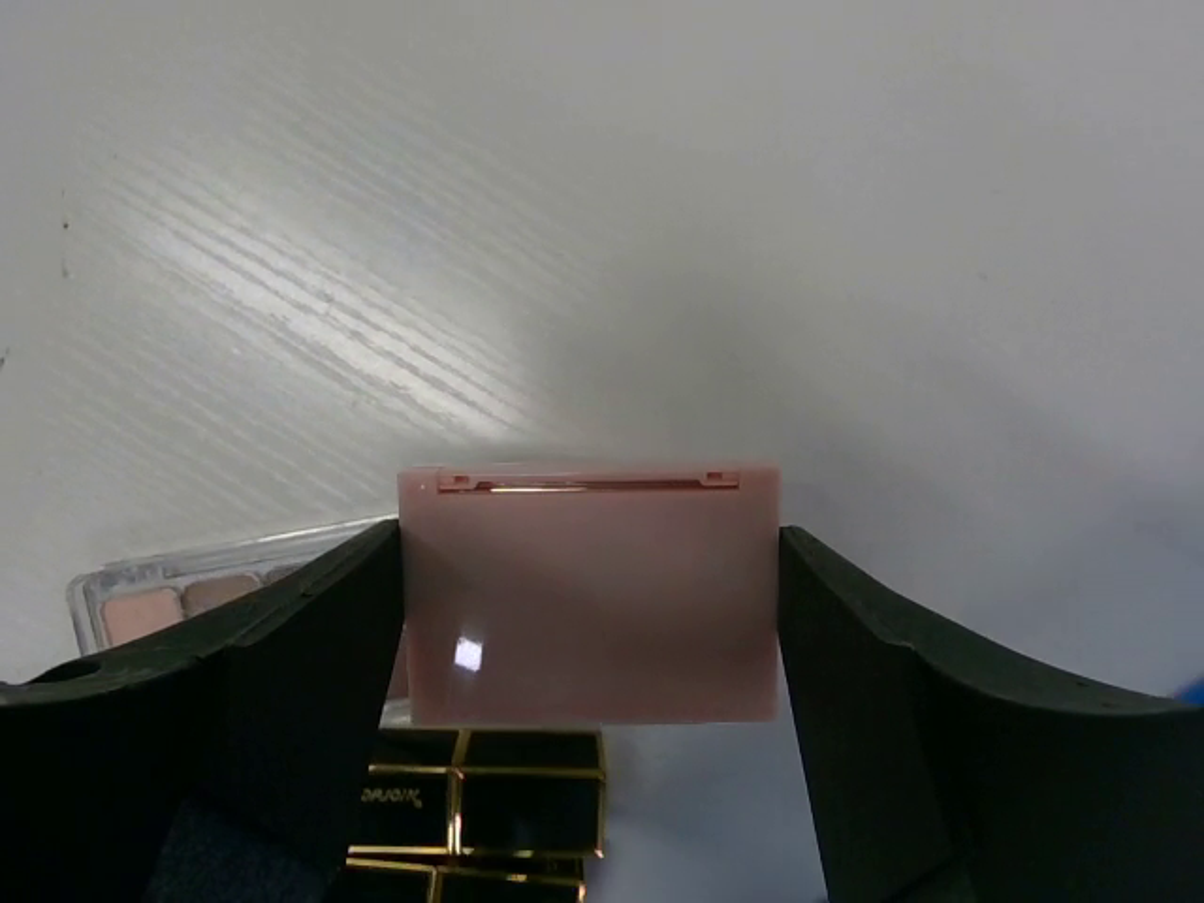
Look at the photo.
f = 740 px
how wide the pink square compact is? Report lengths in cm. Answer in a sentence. I'd estimate 4.9 cm.
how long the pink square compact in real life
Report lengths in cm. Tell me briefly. around 7.0 cm
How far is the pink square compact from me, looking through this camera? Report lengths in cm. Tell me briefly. Estimated at 13.9 cm.
